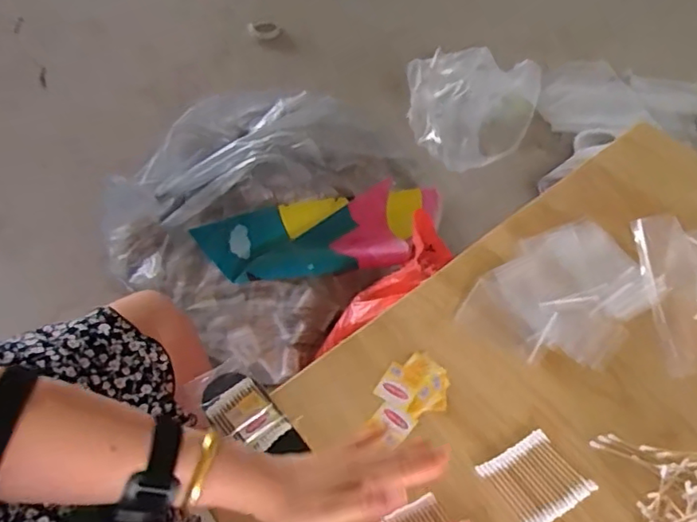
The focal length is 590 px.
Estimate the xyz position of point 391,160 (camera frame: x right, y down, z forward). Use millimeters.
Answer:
(98, -229, 1334)

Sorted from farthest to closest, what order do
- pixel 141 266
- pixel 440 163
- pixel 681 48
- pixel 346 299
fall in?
pixel 681 48
pixel 440 163
pixel 141 266
pixel 346 299

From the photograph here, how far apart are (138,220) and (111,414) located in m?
0.917

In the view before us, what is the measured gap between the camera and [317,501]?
1.447 ft

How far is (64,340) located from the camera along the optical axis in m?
0.580

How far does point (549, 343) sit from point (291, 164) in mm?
689

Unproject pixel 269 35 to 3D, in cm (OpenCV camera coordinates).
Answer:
(-24.2, -69.2, 179.7)

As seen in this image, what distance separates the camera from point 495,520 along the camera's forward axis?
53.9 cm

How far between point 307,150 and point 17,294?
861 millimetres

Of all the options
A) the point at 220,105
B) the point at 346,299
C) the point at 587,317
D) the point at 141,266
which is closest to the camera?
the point at 587,317

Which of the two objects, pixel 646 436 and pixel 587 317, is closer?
pixel 646 436

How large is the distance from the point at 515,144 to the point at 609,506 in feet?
3.585

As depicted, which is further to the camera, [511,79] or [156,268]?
[511,79]

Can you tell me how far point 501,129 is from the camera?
1.483 meters

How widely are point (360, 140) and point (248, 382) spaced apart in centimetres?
80.7

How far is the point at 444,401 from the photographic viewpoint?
61.2 cm

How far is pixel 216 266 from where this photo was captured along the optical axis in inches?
45.65

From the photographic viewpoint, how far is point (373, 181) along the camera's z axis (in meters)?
1.235

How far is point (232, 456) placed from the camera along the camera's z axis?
0.448m

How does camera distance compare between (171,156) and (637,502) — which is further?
(171,156)

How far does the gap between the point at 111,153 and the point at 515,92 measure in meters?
1.120

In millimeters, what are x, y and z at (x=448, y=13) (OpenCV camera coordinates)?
(327, -815, 1926)

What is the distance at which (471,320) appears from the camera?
66.9 centimetres
